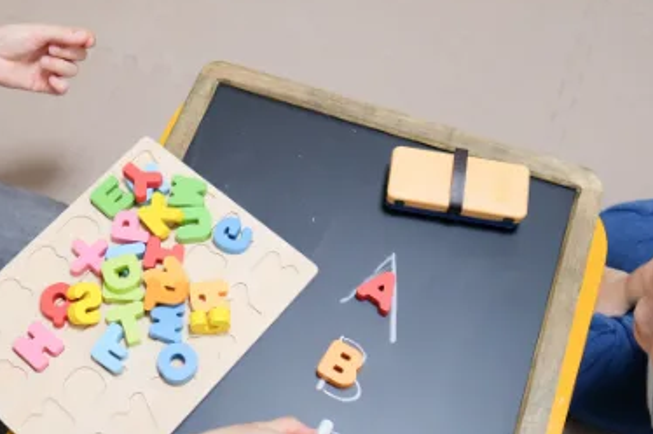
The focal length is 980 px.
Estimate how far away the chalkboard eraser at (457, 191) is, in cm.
96.6
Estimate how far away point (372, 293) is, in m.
0.931
